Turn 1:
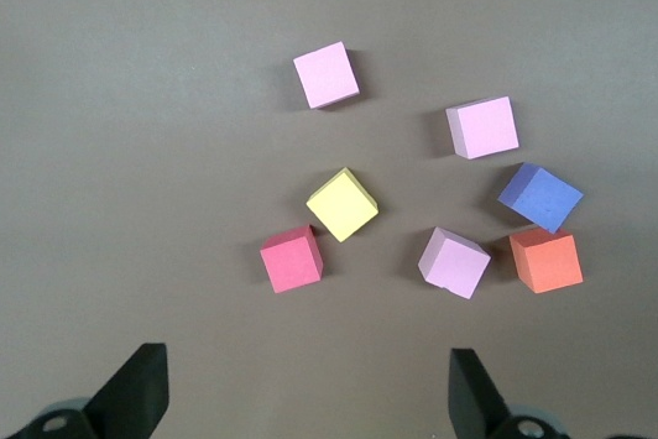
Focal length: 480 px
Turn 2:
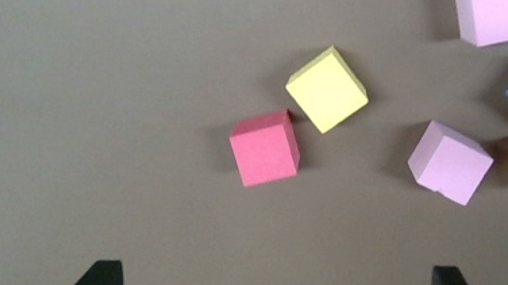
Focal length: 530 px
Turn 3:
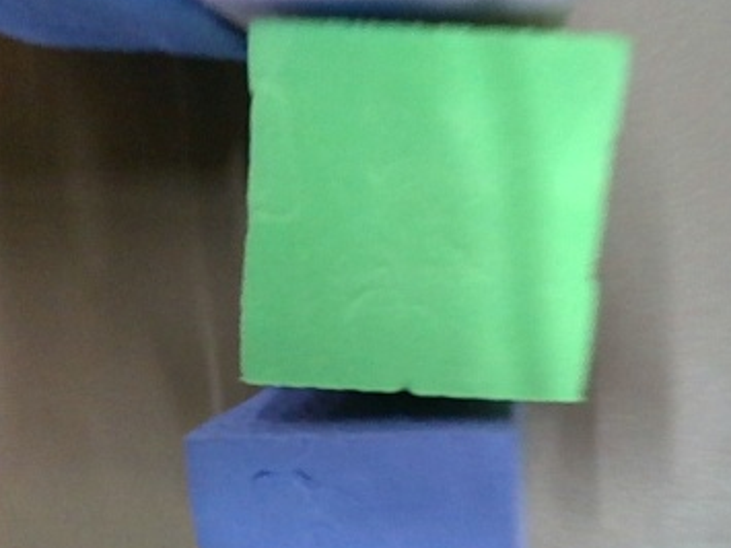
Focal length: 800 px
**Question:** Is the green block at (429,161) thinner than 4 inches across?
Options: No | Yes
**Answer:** Yes

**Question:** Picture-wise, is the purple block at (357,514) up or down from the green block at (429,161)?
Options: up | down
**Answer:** down

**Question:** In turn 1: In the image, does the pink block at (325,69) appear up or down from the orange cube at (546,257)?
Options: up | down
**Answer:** up

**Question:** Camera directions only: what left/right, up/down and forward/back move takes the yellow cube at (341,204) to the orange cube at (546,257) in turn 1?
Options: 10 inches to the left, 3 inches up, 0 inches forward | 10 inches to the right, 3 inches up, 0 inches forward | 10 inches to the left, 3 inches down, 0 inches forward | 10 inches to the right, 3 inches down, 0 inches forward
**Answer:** 10 inches to the right, 3 inches down, 0 inches forward

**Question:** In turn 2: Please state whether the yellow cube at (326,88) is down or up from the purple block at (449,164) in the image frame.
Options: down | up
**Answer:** up

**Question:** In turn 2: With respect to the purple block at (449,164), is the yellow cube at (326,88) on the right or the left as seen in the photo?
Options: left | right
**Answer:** left

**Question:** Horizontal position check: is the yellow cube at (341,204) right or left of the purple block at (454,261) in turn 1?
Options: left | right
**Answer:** left

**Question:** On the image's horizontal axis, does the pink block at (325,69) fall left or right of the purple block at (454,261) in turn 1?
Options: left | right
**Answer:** left

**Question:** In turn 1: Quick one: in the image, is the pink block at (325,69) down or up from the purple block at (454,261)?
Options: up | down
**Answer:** up

